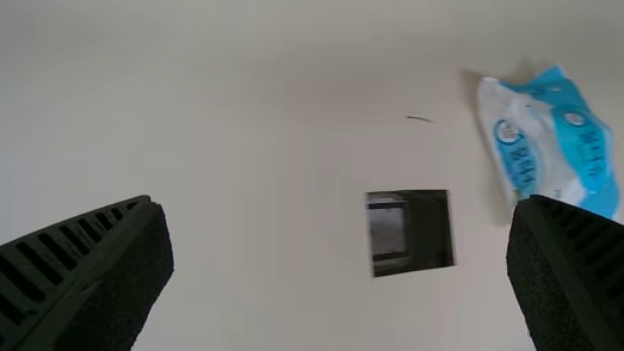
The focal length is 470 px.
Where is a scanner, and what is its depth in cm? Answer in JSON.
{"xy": [411, 233], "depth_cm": 35.2}
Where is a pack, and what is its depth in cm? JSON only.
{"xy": [548, 143], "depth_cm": 35.2}
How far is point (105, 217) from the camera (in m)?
0.101
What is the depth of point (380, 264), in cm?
33.7
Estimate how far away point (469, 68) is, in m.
0.401
